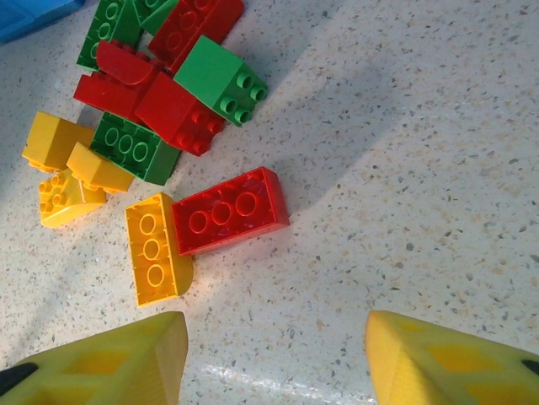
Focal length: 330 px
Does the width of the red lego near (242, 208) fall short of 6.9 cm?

yes

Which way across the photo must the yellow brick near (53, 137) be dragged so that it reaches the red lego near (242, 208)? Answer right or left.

right

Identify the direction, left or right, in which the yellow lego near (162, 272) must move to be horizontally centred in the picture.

right

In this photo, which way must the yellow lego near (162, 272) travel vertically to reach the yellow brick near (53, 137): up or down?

up

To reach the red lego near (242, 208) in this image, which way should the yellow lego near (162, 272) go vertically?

up

